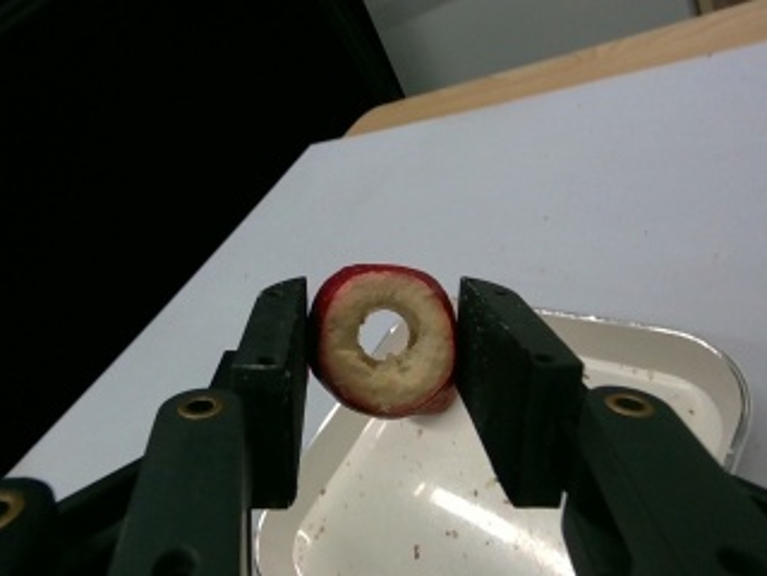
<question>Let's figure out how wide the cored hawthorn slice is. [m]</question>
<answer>approximately 0.022 m</answer>
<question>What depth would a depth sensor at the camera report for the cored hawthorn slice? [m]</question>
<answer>approximately 0.081 m</answer>
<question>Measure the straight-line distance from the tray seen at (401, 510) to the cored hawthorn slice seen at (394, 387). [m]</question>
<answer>approximately 0.147 m</answer>
